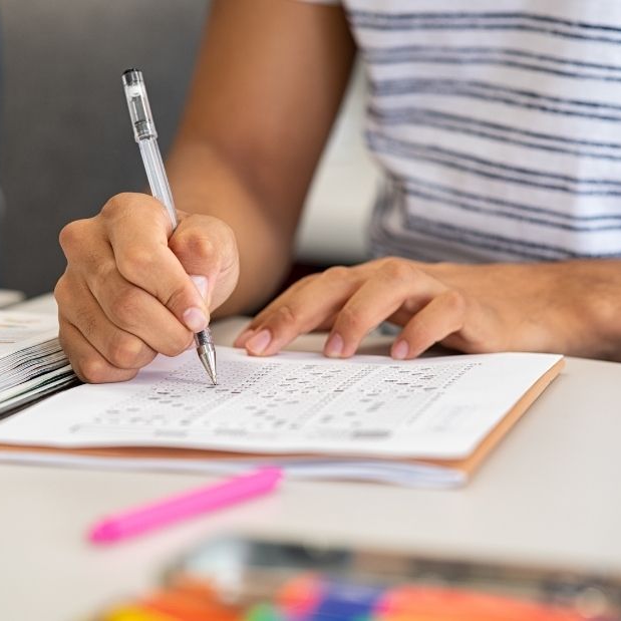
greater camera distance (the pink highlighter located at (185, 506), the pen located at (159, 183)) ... the pen
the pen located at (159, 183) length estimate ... 15.1 cm
